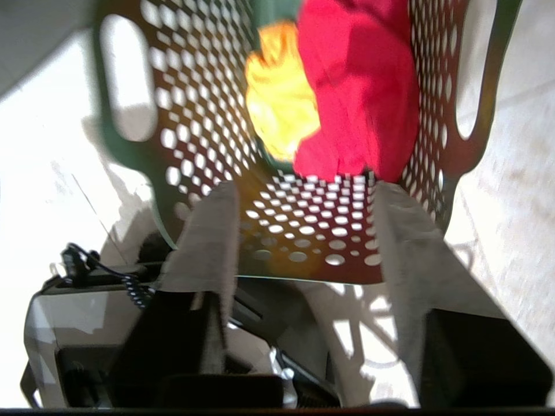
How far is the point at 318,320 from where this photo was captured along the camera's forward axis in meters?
0.720

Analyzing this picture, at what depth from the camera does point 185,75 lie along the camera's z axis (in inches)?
16.94

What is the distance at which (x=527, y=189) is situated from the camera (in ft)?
1.846

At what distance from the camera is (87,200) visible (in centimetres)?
74.9

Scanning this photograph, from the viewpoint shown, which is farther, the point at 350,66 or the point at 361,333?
the point at 361,333

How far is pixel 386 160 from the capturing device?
0.467 m

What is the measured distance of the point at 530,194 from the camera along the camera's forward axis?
0.562 m

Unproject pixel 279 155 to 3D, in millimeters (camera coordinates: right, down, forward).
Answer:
(2, -82, 582)

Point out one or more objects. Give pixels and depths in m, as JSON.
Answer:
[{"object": "red-pink garment", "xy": [361, 87], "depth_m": 0.464}]

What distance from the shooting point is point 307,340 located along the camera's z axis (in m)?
0.625

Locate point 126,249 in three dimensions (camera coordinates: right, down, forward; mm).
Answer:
(-310, 84, 756)

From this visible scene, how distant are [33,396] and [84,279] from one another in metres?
0.250

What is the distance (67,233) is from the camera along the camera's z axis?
0.784 metres

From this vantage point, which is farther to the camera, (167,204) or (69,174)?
(69,174)

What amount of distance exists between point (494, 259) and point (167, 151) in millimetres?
533

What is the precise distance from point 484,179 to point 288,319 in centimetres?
38.0

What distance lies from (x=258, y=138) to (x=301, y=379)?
0.368 metres

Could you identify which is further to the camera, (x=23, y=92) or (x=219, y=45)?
(x=23, y=92)
